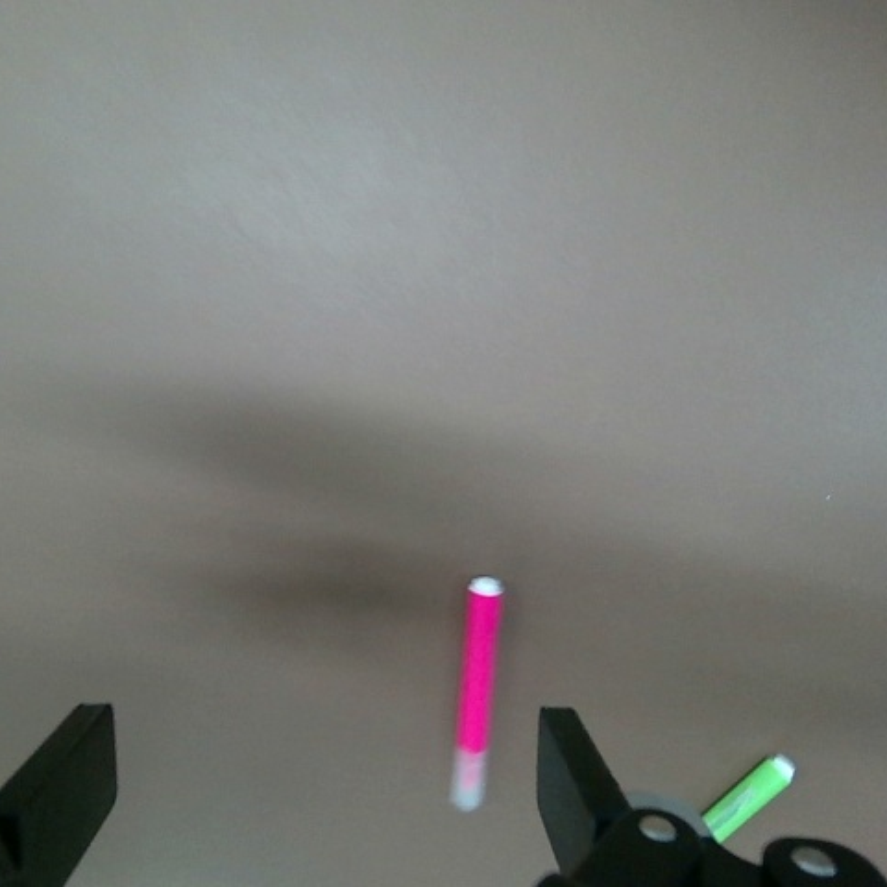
[request] Determine if the end effector, advanced 10 centimetres along its pointing direction, would still be short of the pink marker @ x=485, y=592.
[reply] yes
[request] How far left/right must the TCP travel to sit in line with the pink marker?
[reply] 6.7 centimetres to the right
